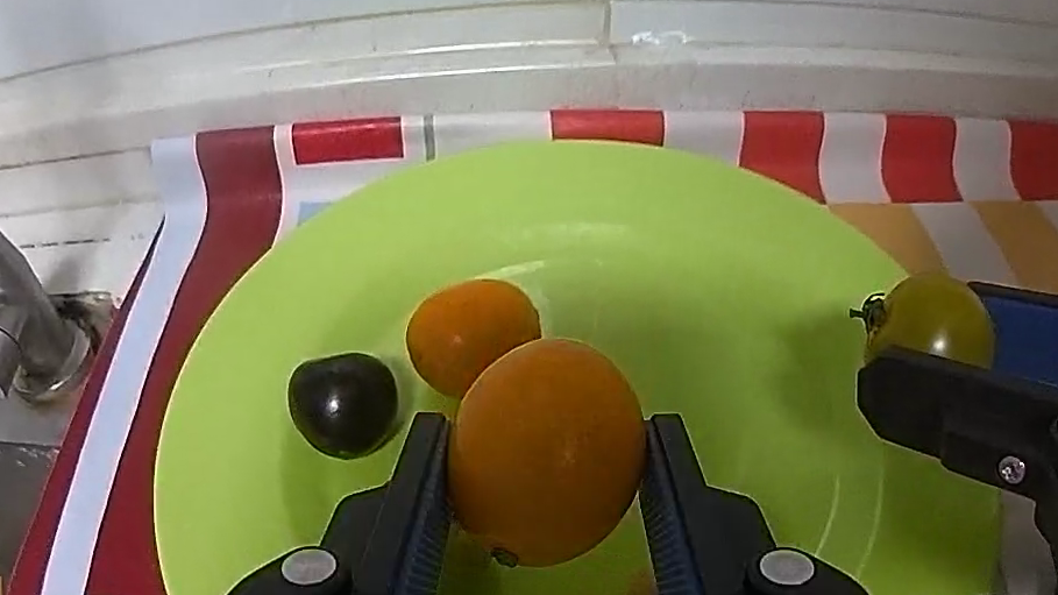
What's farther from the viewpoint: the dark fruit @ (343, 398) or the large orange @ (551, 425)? dark fruit
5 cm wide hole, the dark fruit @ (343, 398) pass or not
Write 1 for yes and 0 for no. 1
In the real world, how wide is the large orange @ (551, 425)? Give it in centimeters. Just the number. 3.0
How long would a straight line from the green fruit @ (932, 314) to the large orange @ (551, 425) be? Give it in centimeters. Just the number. 8.1
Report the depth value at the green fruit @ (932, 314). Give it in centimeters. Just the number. 12.7
